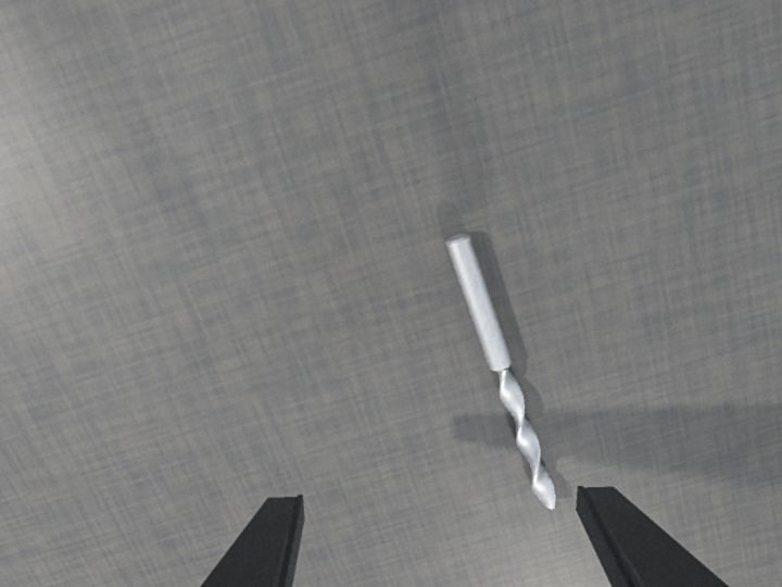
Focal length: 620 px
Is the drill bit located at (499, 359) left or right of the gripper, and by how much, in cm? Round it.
2 to the right
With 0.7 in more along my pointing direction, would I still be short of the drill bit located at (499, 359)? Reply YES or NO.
YES
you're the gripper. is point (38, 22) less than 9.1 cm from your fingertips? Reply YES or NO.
NO
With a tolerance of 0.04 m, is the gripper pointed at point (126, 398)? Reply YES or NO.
NO
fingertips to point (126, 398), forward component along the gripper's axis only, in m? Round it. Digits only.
0.04
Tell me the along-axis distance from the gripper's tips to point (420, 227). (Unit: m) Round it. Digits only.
0.04
